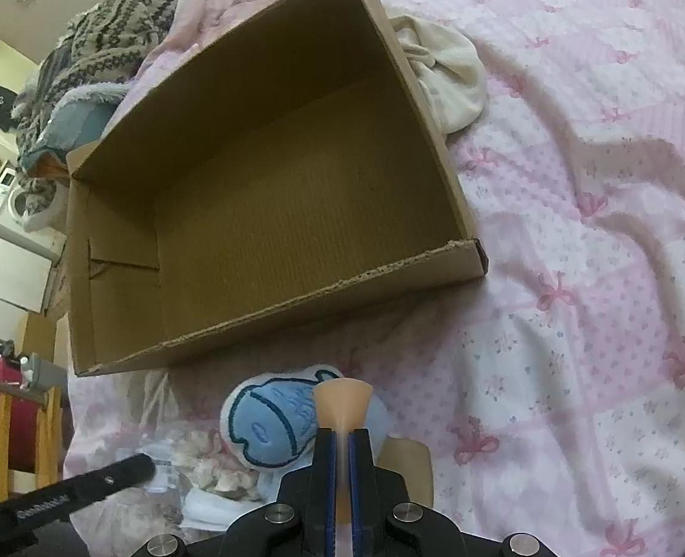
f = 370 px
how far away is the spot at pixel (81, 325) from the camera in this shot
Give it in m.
roughly 0.242 m

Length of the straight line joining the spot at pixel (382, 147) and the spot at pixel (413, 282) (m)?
roughly 0.123 m

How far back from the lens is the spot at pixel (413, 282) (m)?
roughly 0.173 m

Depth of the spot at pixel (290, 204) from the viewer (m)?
roughly 0.277 m

